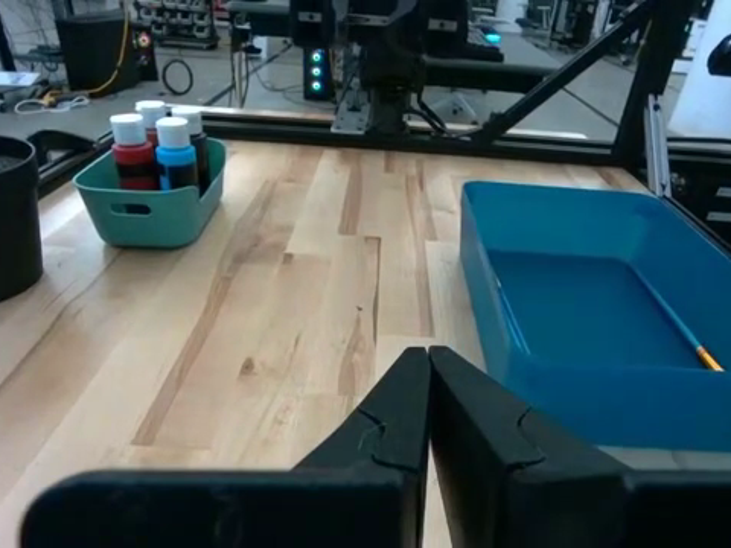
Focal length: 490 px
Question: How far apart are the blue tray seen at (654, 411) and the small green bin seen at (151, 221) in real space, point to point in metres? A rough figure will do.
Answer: 0.40 m

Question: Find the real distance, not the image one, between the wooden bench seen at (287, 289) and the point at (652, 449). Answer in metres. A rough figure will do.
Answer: 0.28 m

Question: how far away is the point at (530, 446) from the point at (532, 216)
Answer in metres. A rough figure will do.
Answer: 0.43 m

